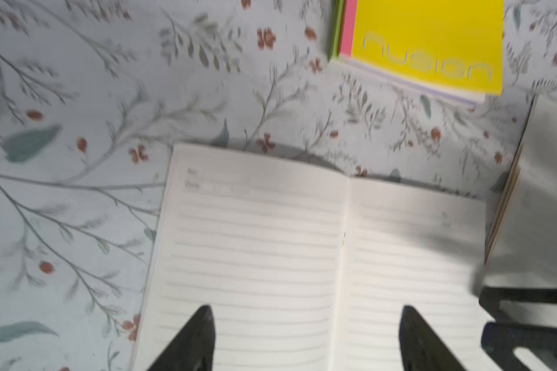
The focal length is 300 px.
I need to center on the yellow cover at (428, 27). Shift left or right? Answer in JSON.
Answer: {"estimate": "right"}
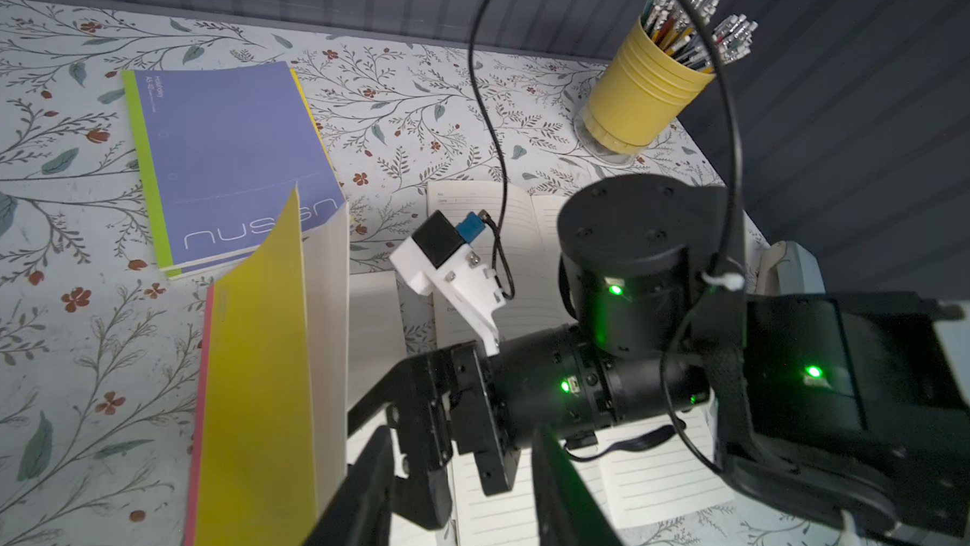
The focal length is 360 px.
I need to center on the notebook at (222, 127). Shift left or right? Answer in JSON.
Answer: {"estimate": "left"}
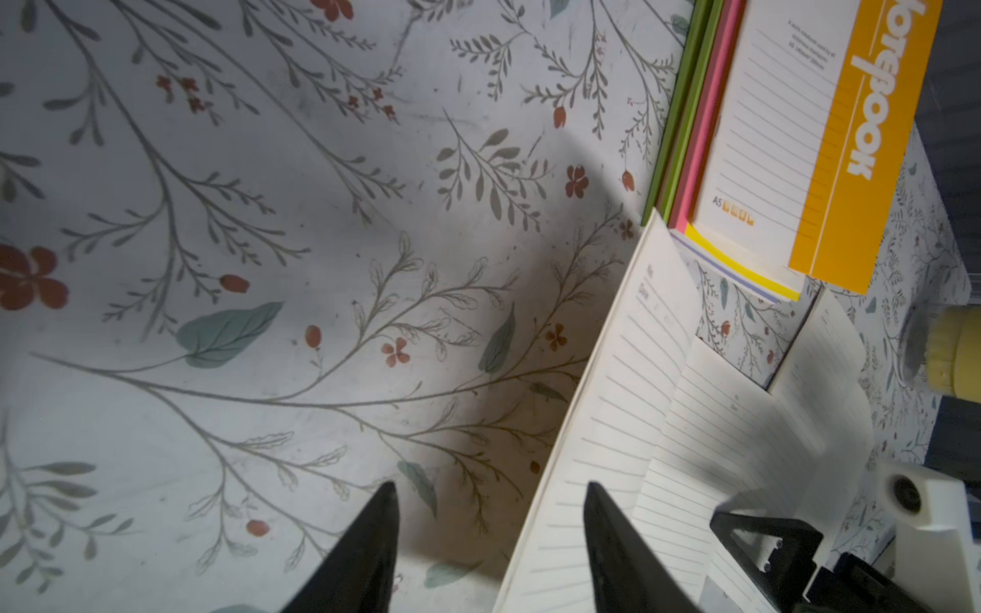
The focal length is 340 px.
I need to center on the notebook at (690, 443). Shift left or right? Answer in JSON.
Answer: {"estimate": "right"}
